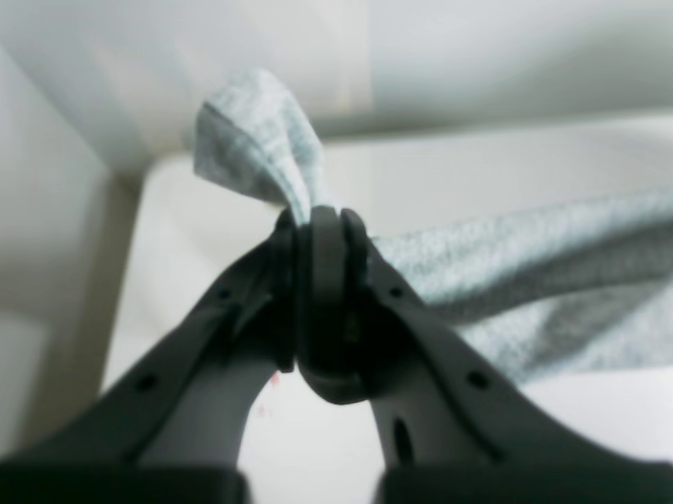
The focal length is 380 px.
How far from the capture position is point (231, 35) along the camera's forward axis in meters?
0.468

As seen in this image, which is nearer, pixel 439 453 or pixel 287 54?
pixel 439 453

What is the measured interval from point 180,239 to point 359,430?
1.119 feet

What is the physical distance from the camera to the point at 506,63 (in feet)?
1.723

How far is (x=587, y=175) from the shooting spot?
1.665 ft

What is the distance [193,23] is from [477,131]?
406mm

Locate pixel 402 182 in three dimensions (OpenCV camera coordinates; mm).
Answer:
(91, -98, 544)

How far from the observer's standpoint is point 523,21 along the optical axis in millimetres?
479

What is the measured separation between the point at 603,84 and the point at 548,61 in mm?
96

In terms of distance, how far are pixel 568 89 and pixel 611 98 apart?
0.070 meters

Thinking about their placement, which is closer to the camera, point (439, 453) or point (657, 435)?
point (439, 453)

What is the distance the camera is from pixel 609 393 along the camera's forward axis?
15.49 inches

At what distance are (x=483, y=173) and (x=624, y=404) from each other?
1.006ft

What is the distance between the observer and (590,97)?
571 mm

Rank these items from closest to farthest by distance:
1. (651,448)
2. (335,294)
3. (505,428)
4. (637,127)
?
(505,428) → (335,294) → (651,448) → (637,127)

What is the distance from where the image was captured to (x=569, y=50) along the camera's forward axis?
20.16 inches

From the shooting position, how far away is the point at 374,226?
1.695 feet

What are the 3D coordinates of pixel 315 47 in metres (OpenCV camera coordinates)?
(-0.028, -0.263, 0.490)

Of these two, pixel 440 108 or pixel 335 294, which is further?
pixel 440 108

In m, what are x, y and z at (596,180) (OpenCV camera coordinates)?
(0.330, -0.091, 0.502)

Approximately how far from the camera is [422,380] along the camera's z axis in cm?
6.8

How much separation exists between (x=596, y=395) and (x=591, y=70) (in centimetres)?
42.7

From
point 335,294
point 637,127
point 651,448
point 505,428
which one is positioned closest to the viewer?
point 505,428
